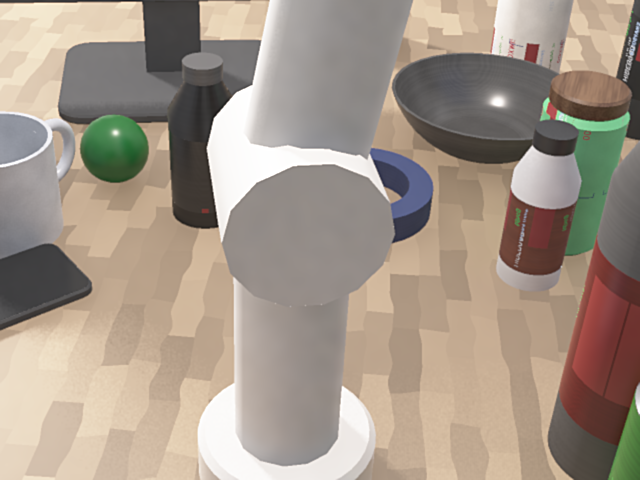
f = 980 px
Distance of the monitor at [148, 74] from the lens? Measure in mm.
978
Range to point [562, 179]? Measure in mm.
677
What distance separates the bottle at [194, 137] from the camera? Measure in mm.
729
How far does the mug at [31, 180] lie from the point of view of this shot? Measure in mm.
708
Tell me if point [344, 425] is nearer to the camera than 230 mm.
No.
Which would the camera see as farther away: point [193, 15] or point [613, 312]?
point [193, 15]
